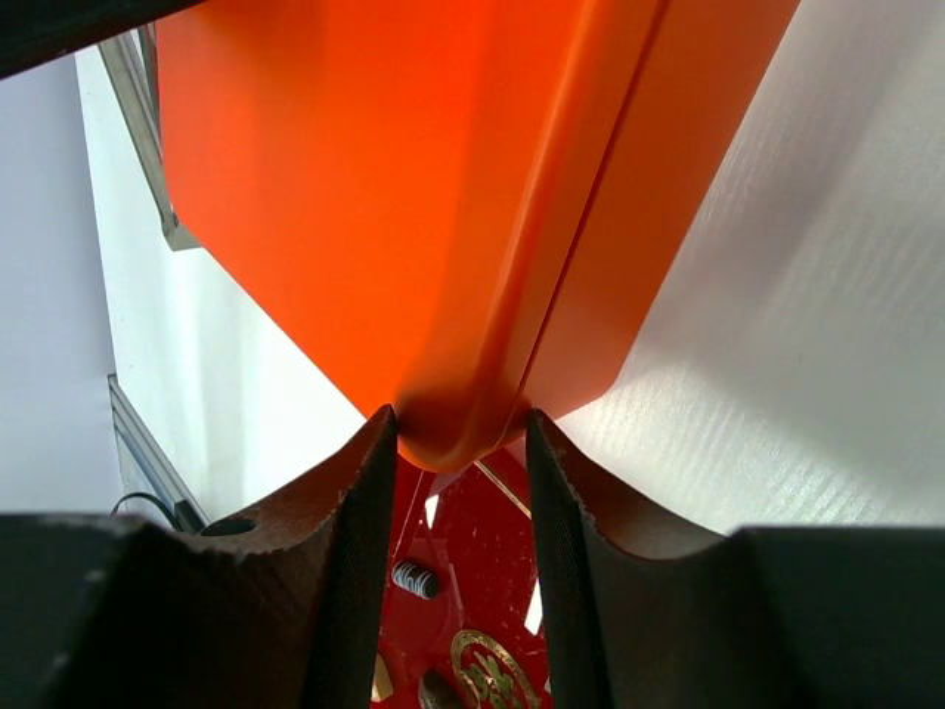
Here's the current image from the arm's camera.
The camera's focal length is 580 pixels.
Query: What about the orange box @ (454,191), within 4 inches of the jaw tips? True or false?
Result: True.
